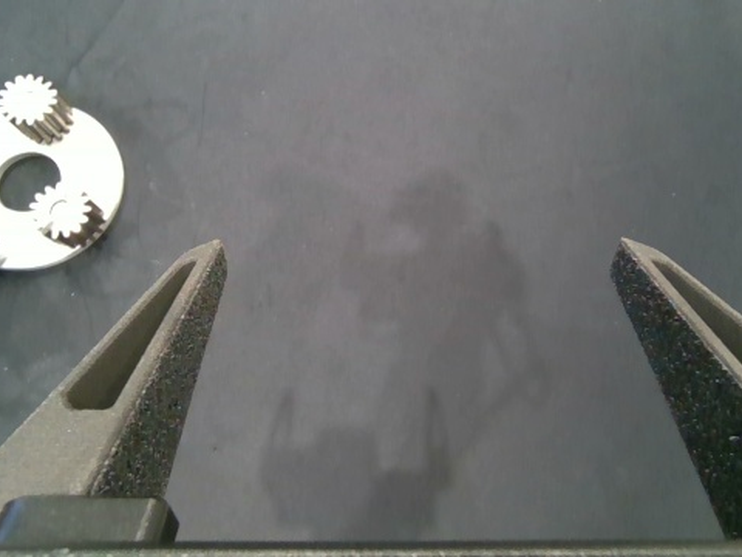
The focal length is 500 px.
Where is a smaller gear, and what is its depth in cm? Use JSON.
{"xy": [68, 217], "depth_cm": 35.1}
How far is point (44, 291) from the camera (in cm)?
37.1
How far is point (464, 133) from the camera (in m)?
0.430
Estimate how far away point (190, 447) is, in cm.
35.2
